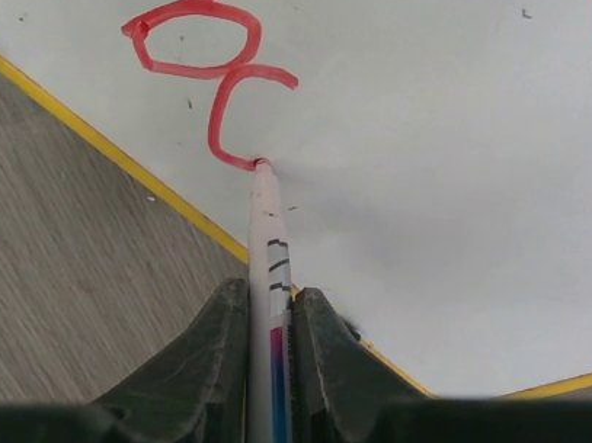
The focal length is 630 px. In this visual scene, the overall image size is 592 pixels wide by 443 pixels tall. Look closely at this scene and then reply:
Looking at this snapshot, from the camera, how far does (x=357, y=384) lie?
0.284ft

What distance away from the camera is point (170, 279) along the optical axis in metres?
0.25

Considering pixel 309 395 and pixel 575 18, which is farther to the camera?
pixel 575 18

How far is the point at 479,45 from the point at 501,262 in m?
0.07

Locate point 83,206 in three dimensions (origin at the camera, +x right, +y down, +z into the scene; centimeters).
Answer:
(-7.9, -0.5, 23.1)

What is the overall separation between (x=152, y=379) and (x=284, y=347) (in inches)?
1.53

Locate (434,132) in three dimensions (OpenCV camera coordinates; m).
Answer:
(0.035, -0.023, 0.161)

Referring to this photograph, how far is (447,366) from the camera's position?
23.3 cm

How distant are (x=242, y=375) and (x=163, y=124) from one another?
9.1 centimetres

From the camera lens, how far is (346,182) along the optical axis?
181 millimetres

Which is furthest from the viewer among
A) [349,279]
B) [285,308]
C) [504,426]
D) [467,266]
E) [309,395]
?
[349,279]

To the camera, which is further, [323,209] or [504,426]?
[323,209]

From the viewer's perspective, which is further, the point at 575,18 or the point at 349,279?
the point at 349,279

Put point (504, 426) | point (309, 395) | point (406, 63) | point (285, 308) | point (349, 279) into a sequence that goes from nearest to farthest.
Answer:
point (504, 426)
point (309, 395)
point (285, 308)
point (406, 63)
point (349, 279)

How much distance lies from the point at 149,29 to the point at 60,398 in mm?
159

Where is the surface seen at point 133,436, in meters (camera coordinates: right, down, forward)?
(-0.011, 0.014, 0.041)

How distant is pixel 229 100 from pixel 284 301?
0.215 feet

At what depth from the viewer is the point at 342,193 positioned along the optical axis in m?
0.19

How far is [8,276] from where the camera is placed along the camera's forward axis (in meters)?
0.23

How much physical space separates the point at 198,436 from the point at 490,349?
0.572ft

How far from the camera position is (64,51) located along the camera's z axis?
0.17 meters

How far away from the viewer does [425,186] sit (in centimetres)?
17.4

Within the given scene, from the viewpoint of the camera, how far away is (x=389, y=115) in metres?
0.16
